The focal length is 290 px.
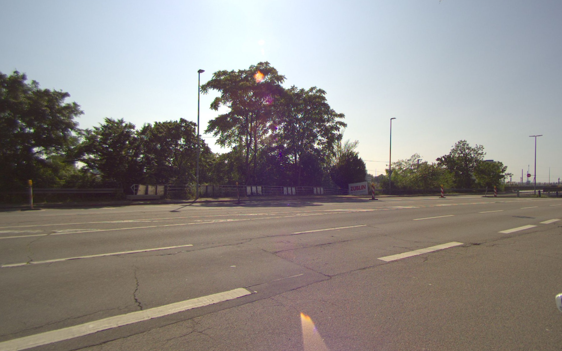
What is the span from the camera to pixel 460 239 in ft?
24.4

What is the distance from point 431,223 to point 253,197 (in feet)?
55.1

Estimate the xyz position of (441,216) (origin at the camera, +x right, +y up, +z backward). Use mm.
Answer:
(6584, -1619, -11989)

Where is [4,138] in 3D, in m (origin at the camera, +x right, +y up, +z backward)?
(-16.66, 2.15, -17.99)

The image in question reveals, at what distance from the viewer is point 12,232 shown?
719 centimetres

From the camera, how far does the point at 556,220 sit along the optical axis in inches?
446

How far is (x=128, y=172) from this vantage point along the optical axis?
75.2 ft

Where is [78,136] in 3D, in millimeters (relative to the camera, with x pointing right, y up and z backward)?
(-15548, 2860, -22900)

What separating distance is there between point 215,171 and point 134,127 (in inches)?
577

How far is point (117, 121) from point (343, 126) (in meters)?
24.2

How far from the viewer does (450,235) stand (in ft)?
25.8

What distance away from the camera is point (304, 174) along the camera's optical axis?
38.3m

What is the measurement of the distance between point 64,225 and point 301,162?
32.5 metres

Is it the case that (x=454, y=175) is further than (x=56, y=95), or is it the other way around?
(x=454, y=175)

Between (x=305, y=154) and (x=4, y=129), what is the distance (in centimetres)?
2468

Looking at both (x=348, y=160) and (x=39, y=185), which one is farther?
(x=348, y=160)

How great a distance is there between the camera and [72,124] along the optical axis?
19.9m

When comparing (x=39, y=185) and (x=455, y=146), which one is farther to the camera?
(x=455, y=146)

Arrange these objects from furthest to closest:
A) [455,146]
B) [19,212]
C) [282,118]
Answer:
1. [455,146]
2. [282,118]
3. [19,212]

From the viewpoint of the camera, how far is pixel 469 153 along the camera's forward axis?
5879 centimetres

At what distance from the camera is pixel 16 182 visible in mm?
18278

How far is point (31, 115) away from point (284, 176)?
73.8ft

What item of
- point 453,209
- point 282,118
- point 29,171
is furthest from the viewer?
point 282,118
